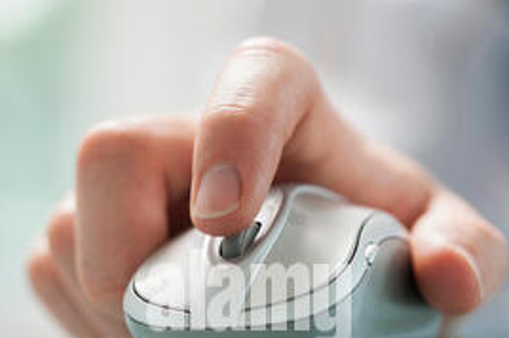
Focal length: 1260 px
From this vantage point, how far off is the computer mouse at (283, 283), in millimeters? Return JSON.
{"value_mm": 308}

